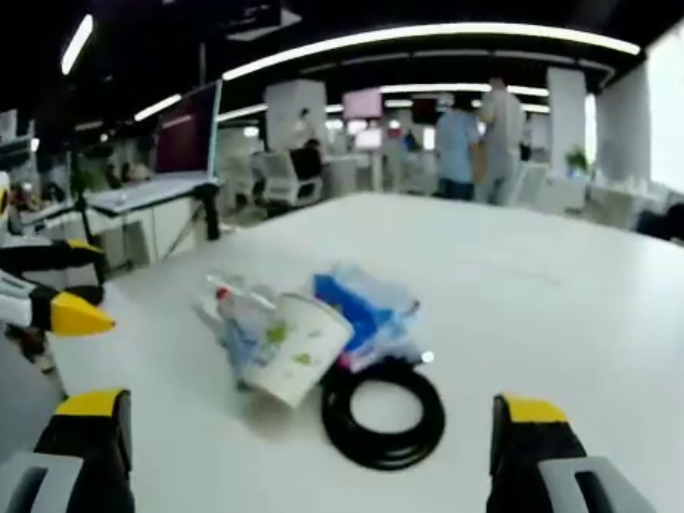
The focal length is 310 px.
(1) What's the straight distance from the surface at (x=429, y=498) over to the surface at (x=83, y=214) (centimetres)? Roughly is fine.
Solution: About 165 centimetres apart.
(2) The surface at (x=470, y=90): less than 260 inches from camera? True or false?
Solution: True
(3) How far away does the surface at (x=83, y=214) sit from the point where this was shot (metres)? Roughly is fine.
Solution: Roughly 1.11 metres.
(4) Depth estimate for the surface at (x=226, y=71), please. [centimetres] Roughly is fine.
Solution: Looks like 460 centimetres.
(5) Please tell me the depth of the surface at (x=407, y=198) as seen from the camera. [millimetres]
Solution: I'd estimate 1157 millimetres.
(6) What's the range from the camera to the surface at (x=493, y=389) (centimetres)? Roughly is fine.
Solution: It's 25 centimetres away.
